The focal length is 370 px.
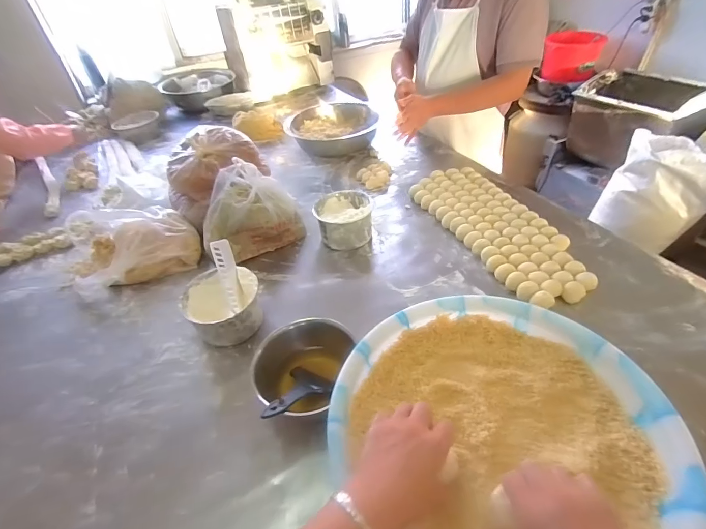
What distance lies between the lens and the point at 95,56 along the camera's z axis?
1.76 m

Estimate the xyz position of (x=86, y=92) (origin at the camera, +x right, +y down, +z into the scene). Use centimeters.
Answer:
(-126.9, -81.7, 178.0)

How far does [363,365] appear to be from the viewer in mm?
554

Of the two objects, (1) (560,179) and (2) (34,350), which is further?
(1) (560,179)

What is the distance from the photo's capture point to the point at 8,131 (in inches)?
45.29

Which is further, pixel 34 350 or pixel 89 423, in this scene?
pixel 34 350

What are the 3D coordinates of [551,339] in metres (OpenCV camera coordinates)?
(0.301, 0.113, 0.567)

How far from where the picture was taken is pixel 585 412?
0.50 m

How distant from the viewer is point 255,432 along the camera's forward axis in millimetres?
612

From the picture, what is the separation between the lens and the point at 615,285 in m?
0.76

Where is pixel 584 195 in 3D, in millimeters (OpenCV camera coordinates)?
(1260, -376, 2039)

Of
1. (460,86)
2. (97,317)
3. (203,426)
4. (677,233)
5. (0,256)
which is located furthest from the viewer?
(677,233)

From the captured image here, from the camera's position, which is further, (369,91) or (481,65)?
(369,91)

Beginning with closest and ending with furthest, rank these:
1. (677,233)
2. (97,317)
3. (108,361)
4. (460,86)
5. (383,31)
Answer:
1. (108,361)
2. (97,317)
3. (460,86)
4. (677,233)
5. (383,31)

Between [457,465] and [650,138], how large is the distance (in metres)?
1.75

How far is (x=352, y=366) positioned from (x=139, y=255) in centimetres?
64.0

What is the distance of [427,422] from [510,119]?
237.0 cm

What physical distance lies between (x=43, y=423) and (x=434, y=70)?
1.34 metres

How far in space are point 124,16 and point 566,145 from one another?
231.3 cm

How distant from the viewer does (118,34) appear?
5.838 feet

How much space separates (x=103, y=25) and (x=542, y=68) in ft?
7.49

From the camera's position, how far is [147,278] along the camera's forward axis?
888 millimetres

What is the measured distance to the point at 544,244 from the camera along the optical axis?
0.85 meters
